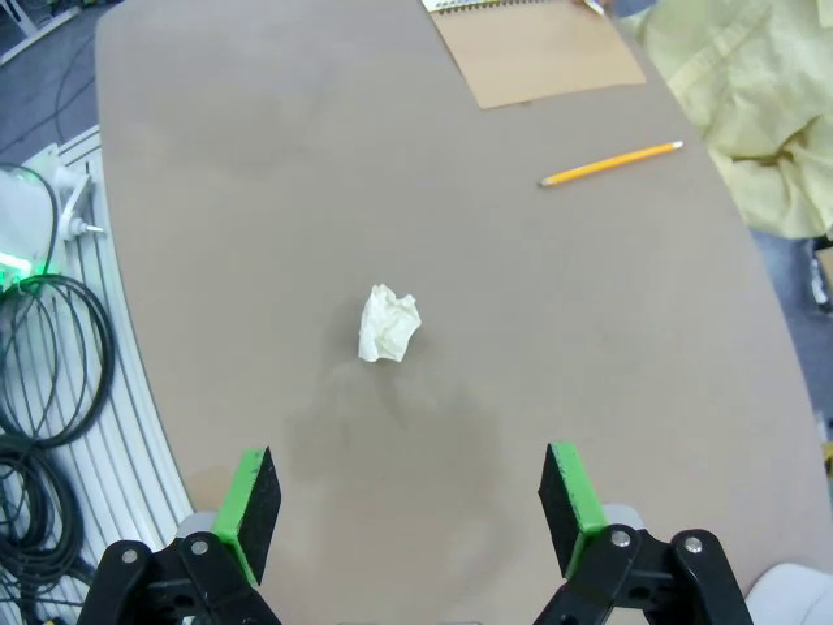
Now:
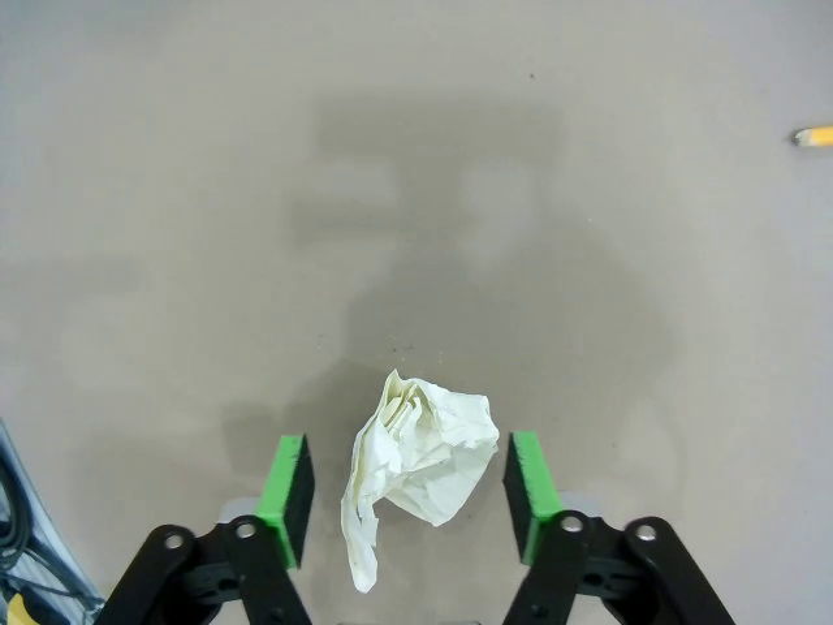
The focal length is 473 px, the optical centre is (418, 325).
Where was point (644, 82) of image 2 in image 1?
[461, 179]
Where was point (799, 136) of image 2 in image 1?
[543, 181]
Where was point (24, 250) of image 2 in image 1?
[183, 266]
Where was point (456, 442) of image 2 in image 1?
[399, 307]
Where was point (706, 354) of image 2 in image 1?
[512, 282]
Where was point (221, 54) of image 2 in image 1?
[294, 183]
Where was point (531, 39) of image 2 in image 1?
[414, 171]
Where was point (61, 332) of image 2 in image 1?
[205, 304]
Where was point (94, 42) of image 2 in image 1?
[228, 173]
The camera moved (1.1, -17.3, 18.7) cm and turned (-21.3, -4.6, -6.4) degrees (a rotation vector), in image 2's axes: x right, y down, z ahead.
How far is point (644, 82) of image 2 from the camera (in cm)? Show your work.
Match in image 1: (461, 179)
Lens distortion: too large to triangulate
Depth by eye ≈ 13.3 cm
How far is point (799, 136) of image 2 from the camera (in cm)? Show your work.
Match in image 1: (543, 181)
Lens distortion: too large to triangulate
Depth by eye ≈ 13.1 cm
